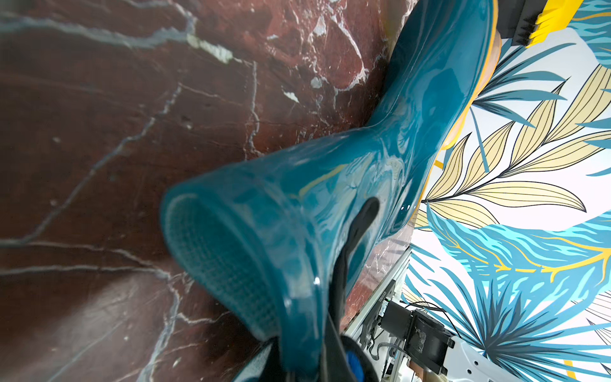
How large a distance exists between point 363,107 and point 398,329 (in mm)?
459

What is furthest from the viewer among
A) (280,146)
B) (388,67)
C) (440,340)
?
(440,340)

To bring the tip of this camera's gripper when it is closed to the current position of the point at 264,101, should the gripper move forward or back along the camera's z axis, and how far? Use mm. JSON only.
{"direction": "forward", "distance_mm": 26}

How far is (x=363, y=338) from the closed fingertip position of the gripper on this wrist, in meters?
0.432

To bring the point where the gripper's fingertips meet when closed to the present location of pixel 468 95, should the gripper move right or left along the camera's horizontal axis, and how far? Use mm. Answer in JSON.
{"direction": "right", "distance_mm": 133}

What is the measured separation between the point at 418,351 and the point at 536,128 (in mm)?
588

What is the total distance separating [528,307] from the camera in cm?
58.7

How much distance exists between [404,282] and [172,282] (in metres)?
0.859

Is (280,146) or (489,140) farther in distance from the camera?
(489,140)

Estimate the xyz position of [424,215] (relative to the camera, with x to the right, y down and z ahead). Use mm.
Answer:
(406, 79, 724)

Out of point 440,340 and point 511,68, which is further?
point 511,68

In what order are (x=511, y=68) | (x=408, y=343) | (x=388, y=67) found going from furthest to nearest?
(x=511, y=68) → (x=408, y=343) → (x=388, y=67)

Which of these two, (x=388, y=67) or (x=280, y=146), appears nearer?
(x=280, y=146)

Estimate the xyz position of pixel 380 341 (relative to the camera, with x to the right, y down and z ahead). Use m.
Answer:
(0.184, 0.342, 0.517)

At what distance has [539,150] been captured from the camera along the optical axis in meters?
0.541

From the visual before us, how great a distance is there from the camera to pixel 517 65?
21.68 inches

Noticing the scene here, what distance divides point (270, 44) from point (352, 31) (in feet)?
0.303

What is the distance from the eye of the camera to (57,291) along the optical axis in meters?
0.073

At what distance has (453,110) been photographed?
0.584 feet

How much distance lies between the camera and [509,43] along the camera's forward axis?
1.729ft

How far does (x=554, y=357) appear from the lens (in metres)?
0.571

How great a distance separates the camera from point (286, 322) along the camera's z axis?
64 mm

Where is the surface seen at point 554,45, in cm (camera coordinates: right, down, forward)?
(59.8, -32.3, 51.0)

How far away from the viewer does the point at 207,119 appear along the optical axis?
0.099 m

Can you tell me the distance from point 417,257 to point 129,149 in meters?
0.850

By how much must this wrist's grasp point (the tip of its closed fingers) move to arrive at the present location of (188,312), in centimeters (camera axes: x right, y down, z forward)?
(-6.3, 1.2, 2.0)
